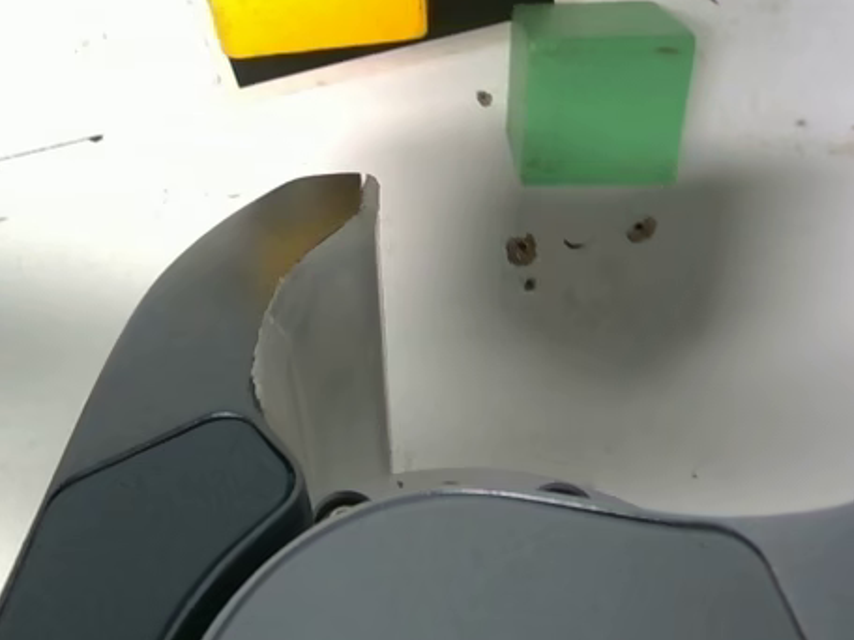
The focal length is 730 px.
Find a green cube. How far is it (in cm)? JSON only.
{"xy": [602, 70], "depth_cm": 17.7}
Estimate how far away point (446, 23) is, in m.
0.214
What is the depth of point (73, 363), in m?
0.291
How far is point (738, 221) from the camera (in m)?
0.240
